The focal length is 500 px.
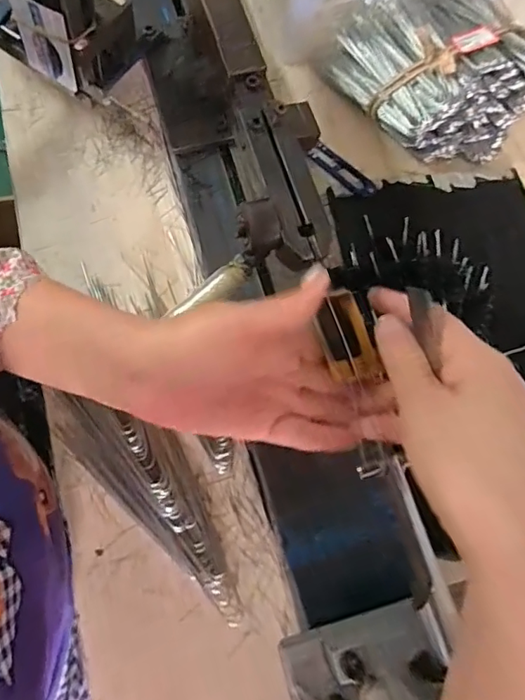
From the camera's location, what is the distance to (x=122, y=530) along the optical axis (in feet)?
1.388

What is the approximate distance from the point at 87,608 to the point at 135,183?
0.362 m

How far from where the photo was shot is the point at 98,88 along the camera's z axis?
1.278 ft

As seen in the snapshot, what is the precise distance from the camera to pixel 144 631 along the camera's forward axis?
420 millimetres

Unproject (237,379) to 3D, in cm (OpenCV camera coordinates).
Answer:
(-1.9, 1.2, 29.4)

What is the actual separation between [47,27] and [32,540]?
1.163 ft

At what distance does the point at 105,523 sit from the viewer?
421 millimetres

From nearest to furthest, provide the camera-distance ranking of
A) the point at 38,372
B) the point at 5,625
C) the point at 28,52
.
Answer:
the point at 5,625, the point at 38,372, the point at 28,52

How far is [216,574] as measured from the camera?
42.8cm

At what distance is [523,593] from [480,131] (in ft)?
1.389

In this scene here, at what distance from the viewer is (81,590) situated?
408 millimetres

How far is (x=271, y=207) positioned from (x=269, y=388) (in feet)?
0.364

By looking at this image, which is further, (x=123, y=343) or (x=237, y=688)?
(x=237, y=688)

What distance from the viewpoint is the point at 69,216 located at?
1.446ft

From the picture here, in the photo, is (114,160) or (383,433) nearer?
(383,433)

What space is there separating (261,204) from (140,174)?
8.34 inches

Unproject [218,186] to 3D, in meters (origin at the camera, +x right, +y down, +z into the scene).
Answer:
(-0.044, -0.153, 0.435)

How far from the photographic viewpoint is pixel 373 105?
18.90 inches

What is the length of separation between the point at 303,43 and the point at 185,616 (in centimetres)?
53.4

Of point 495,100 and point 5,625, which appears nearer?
point 5,625

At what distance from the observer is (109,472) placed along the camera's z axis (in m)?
0.421

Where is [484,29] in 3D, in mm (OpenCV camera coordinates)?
(200, -298, 446)

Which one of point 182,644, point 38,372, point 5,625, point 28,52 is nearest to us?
point 5,625
